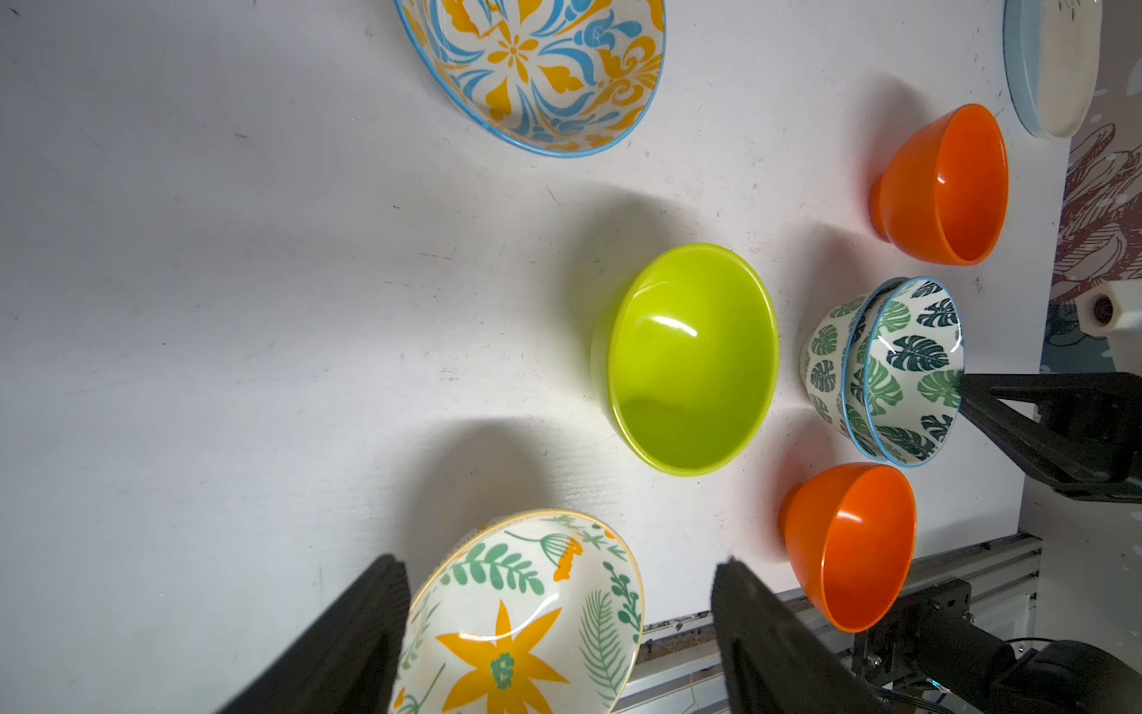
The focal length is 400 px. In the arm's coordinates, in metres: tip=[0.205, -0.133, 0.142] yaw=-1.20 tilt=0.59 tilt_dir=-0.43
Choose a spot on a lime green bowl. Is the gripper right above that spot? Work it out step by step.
Lime green bowl: at (692, 353)
Spot straight below the gripper: (457, 434)
Gap right in the picture ≈ 0.140 m
Gap up in the picture ≈ 0.037 m
Picture right, in the arm's axes = (cos(yaw), sin(yaw)) = (cos(-1.20), sin(-1.20)) = (0.362, -0.932)
Picture up, in the arm's axes = (-sin(yaw), cos(yaw)) = (0.932, 0.362)
Move = gap right × picture right + gap up × picture up = 0.140 × (0.362, -0.932) + 0.037 × (0.932, 0.362) = (0.085, -0.117) m
Target = tip + move = (0.205, -0.133) + (0.085, -0.117) = (0.290, -0.250) m
Length of the move = √(0.085² + (-0.117)²) = 0.145 m
Lined up (within 0.02 m)? 0.145 ≥ 0.02, so no
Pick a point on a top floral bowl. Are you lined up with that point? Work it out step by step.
Top floral bowl: at (549, 70)
Spot straight below the gripper: (457, 434)
Gap right in the picture ≈ 0.051 m
Gap up in the picture ≈ 0.181 m
Picture right, in the arm's axes = (cos(yaw), sin(yaw)) = (cos(-1.20), sin(-1.20)) = (0.362, -0.932)
Picture up, in the arm's axes = (-sin(yaw), cos(yaw)) = (0.932, 0.362)
Move = gap right × picture right + gap up × picture up = 0.051 × (0.362, -0.932) + 0.181 × (0.932, 0.362) = (0.187, 0.018) m
Target = tip + move = (0.205, -0.133) + (0.187, 0.018) = (0.392, -0.115) m
Length of the move = √(0.187² + 0.018²) = 0.188 m
Lined up (within 0.02 m)? 0.188 ≥ 0.02, so no
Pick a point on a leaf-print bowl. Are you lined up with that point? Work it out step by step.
Leaf-print bowl: at (913, 360)
Spot straight below the gripper: (457, 434)
Gap right in the picture ≈ 0.336 m
Gap up in the picture ≈ 0.026 m
Picture right, in the arm's axes = (cos(yaw), sin(yaw)) = (cos(-1.20), sin(-1.20)) = (0.362, -0.932)
Picture up, in the arm's axes = (-sin(yaw), cos(yaw)) = (0.932, 0.362)
Move = gap right × picture right + gap up × picture up = 0.336 × (0.362, -0.932) + 0.026 × (0.932, 0.362) = (0.146, -0.304) m
Target = tip + move = (0.205, -0.133) + (0.146, -0.304) = (0.351, -0.437) m
Length of the move = √(0.146² + (-0.304)²) = 0.337 m
Lined up (within 0.02 m)? 0.337 ≥ 0.02, so no
